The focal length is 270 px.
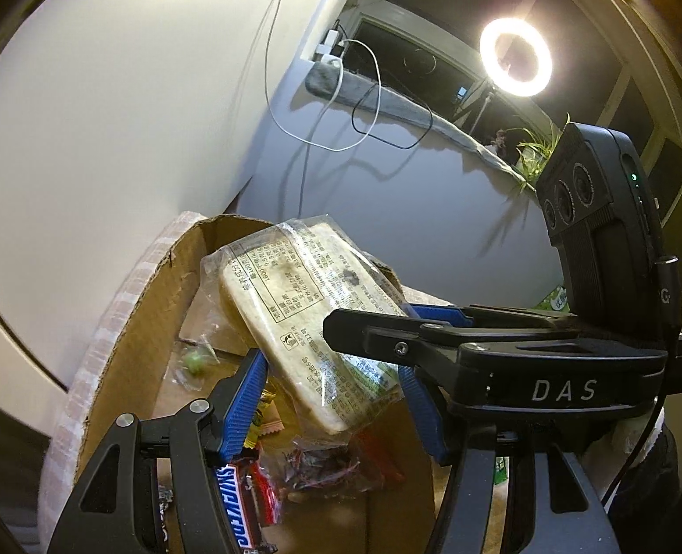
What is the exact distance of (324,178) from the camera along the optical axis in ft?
2.094

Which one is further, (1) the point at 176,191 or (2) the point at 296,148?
(2) the point at 296,148

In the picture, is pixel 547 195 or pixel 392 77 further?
pixel 392 77

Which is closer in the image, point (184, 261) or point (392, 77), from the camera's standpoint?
point (184, 261)

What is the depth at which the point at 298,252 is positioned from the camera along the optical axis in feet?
0.457

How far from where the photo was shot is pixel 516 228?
2.264ft

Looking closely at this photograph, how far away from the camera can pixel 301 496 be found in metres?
0.115

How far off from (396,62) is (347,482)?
1.453m

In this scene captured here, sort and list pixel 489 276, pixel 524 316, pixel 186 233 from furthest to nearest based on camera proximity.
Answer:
1. pixel 489 276
2. pixel 186 233
3. pixel 524 316

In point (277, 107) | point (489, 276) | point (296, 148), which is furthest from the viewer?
point (489, 276)

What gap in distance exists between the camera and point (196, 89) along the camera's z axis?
7.13 inches

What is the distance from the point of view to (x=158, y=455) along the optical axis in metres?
0.052

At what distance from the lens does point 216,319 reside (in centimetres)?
19.2

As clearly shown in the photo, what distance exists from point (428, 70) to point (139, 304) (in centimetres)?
144.1

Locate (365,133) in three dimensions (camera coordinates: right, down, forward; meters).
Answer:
(0.059, -0.328, 0.554)

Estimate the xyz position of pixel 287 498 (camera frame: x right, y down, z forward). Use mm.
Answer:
(-29, 125, 113)

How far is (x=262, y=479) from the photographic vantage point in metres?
0.116

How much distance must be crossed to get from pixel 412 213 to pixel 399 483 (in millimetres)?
655

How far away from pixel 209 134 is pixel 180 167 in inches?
2.67

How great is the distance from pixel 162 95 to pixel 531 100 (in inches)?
64.98

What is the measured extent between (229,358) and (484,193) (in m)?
0.713

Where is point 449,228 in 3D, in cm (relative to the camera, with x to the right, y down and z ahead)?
(30.5, -13.6, 71.1)

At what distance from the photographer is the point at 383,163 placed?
0.606 m
